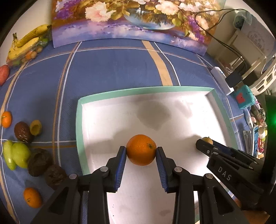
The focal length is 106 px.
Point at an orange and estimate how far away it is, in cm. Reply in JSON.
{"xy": [141, 150], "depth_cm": 10.3}
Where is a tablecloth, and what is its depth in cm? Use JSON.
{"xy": [112, 69], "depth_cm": 18.7}
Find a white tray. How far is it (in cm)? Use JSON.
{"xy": [172, 111], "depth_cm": 18.2}
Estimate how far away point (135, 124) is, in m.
0.158
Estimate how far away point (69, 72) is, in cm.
16.4
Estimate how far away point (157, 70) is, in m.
0.210
